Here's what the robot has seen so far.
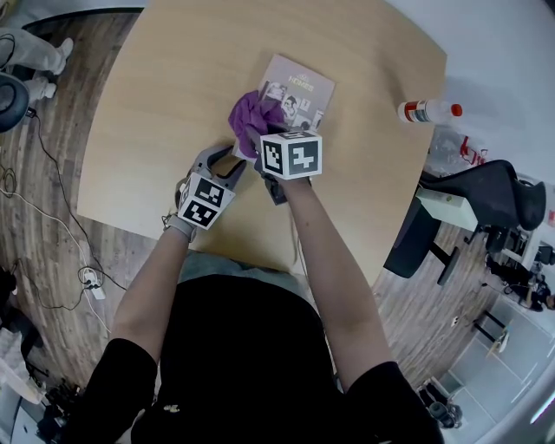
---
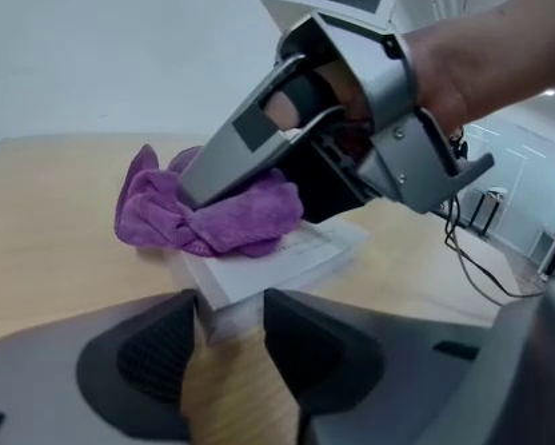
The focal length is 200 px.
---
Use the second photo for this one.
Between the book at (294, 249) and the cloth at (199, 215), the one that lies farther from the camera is the book.
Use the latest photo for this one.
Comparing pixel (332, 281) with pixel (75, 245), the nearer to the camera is pixel (75, 245).
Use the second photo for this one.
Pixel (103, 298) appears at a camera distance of 97 mm.
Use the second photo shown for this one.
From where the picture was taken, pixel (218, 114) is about 733 mm away.
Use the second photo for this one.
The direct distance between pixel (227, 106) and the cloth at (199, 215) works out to 813 mm.
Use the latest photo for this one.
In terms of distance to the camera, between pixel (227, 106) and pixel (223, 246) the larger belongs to pixel (227, 106).
